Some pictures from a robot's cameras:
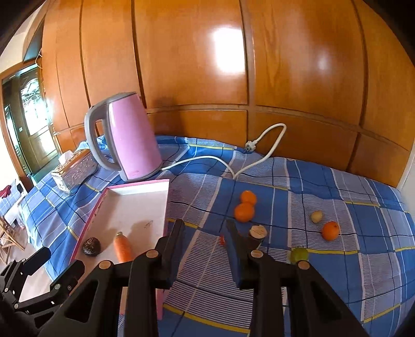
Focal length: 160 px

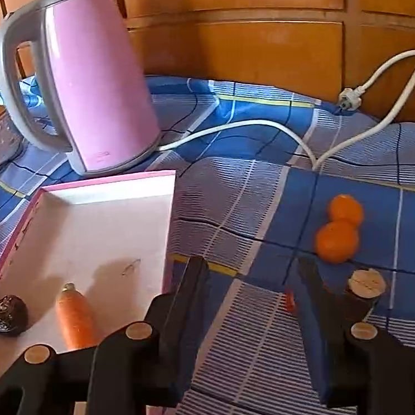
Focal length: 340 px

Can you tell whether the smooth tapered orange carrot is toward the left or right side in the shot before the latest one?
Left.
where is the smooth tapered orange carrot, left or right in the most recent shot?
Left.
